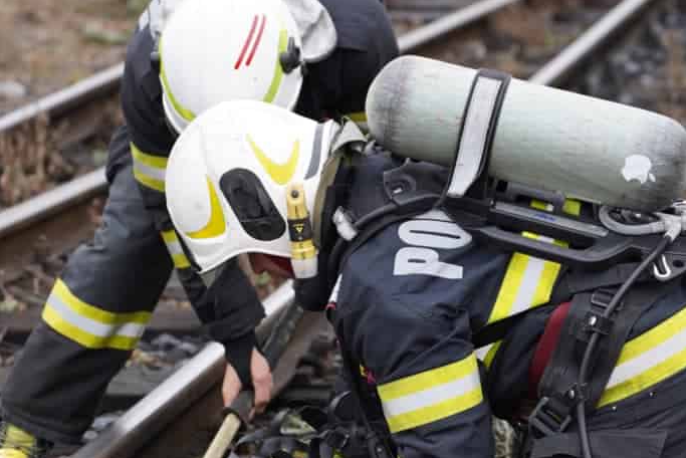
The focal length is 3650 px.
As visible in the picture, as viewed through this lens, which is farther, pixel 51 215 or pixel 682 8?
pixel 682 8

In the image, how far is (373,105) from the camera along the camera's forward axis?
8.94 metres

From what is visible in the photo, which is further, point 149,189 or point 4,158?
point 4,158

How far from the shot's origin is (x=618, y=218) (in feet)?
29.5

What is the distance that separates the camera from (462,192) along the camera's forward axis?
8.73 meters

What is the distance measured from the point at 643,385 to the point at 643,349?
0.10 meters

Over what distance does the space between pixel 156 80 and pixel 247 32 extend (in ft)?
1.80

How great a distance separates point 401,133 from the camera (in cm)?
890

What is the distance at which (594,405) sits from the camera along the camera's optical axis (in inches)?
349

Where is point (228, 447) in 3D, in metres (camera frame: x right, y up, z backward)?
(-0.33, -0.63, -10.60)

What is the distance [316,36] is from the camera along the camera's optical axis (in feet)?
34.6

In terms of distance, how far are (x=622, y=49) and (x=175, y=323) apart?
322 inches

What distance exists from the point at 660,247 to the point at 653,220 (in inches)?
8.5

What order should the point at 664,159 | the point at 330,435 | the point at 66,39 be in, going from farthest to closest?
the point at 66,39, the point at 330,435, the point at 664,159

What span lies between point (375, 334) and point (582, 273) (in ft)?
1.98

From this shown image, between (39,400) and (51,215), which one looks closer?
(39,400)

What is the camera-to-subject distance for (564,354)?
28.9 ft

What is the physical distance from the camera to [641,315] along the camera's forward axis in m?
8.84

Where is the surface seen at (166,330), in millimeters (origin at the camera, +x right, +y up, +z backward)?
(-664, -383, -13720)

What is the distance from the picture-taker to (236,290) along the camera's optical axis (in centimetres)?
1010

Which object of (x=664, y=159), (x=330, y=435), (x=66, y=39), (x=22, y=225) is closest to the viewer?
(x=664, y=159)

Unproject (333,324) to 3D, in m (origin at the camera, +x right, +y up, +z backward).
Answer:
(-0.02, -0.24, -8.97)

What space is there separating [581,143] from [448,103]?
13.3 inches
